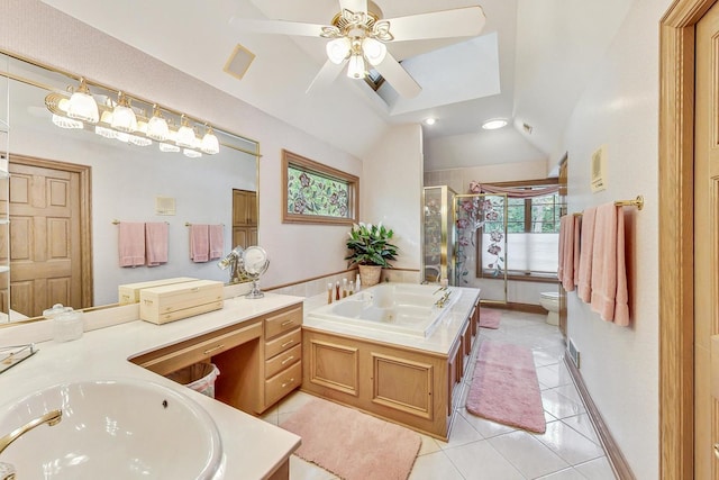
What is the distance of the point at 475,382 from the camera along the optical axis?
2.46 m

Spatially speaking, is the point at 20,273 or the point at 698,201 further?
the point at 20,273

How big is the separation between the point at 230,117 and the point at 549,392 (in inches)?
135

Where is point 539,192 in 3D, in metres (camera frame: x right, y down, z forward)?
(2.68, -0.70, 4.26)

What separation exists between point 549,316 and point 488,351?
1.57 meters

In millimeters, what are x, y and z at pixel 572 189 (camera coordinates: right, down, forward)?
(1940, -461, 2617)

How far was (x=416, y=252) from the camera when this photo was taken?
3986 millimetres

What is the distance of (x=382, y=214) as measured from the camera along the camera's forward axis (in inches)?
163

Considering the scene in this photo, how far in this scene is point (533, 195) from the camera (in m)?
4.31

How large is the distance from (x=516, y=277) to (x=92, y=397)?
4.97 meters

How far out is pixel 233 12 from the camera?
5.99ft

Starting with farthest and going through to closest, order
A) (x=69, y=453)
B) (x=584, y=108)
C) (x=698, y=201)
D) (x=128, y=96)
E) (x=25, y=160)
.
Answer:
(x=584, y=108) → (x=128, y=96) → (x=25, y=160) → (x=698, y=201) → (x=69, y=453)

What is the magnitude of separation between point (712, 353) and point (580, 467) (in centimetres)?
111

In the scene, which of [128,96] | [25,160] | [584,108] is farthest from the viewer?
[584,108]

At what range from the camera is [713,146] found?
94 centimetres

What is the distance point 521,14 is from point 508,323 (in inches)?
140

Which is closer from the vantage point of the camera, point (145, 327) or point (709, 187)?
point (709, 187)

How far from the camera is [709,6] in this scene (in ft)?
3.15

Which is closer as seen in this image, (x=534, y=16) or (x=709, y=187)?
(x=709, y=187)

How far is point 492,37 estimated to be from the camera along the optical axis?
8.90 ft

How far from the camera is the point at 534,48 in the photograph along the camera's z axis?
2.22 metres

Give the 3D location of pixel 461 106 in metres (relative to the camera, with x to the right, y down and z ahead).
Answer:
(1.19, -1.56, 3.36)

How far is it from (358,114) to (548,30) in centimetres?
192
